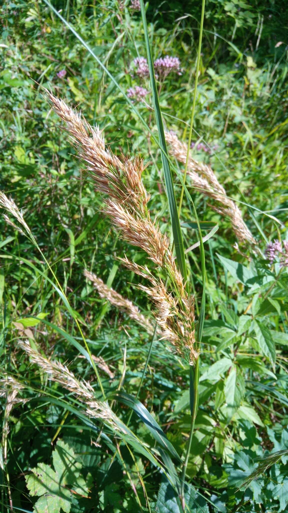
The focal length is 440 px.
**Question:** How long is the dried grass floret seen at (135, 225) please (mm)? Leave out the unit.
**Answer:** 188

